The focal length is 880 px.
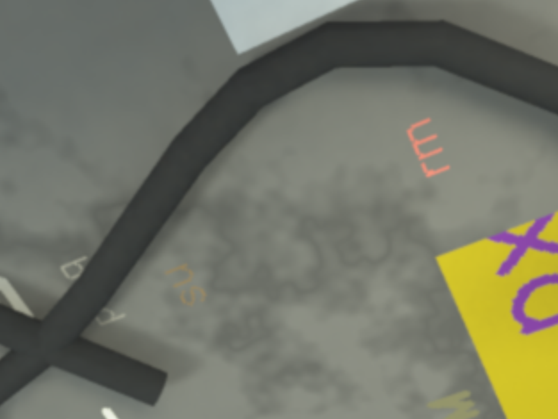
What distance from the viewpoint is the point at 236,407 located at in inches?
6.05

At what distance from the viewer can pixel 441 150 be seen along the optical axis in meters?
0.130

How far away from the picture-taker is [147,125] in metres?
0.128

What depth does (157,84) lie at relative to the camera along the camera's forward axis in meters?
0.125
